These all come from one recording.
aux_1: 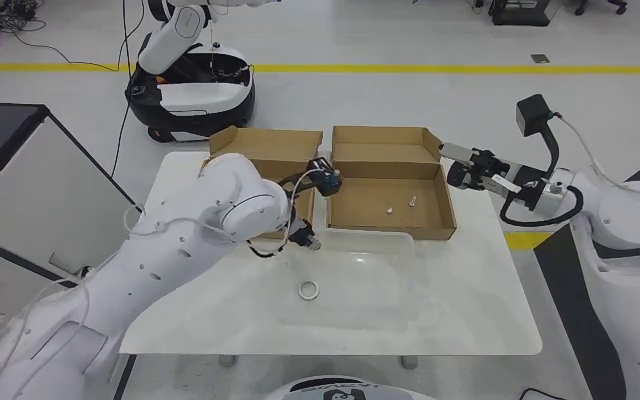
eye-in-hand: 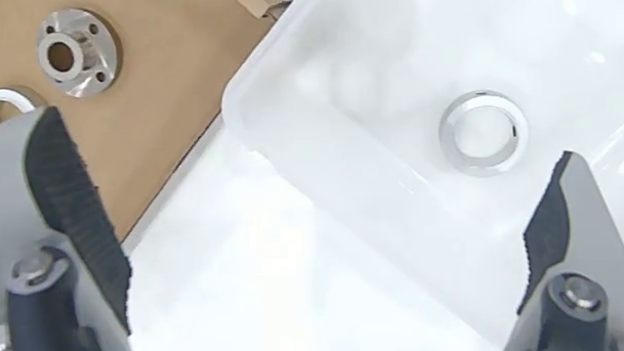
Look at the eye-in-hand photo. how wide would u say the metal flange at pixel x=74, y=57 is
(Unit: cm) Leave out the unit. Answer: 4.9
